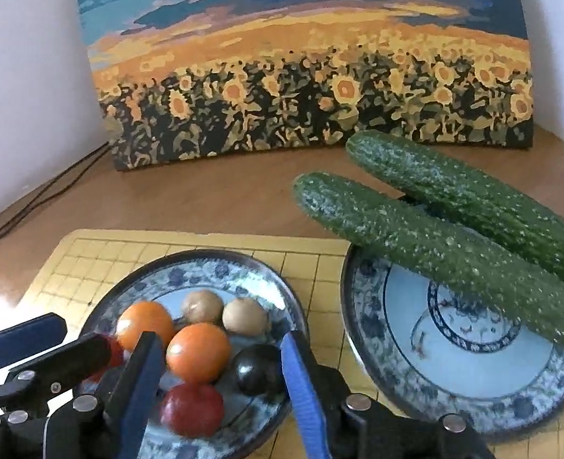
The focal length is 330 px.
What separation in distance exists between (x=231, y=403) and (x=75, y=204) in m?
0.31

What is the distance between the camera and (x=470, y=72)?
0.882ft

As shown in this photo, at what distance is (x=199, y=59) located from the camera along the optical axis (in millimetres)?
300

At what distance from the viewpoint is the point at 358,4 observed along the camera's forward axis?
25.9 cm

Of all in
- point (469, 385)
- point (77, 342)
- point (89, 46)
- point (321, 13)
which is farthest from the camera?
point (89, 46)

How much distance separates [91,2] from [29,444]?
41.7 cm

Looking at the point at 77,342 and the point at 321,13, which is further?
the point at 321,13

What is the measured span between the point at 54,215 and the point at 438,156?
401 mm

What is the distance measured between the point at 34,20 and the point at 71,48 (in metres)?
0.07

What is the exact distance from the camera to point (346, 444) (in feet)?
0.21

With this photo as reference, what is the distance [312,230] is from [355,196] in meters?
0.07

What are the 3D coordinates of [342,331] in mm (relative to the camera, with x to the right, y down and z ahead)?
(36, 58, 184)

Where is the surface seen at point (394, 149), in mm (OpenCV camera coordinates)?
(76, -53, 208)

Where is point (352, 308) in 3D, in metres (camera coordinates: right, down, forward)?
(0.039, 0.042, 0.174)

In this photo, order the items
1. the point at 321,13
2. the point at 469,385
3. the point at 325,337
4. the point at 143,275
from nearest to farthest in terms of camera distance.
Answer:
the point at 469,385 < the point at 325,337 < the point at 143,275 < the point at 321,13

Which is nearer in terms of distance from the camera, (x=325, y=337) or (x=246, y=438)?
(x=246, y=438)

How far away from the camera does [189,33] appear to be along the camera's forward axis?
11.35 inches

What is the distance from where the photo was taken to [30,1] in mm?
266

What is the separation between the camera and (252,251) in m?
0.24

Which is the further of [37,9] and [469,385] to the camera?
[37,9]

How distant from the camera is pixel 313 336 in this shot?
0.18 metres

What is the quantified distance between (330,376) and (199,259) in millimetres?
151

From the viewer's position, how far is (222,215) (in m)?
0.28
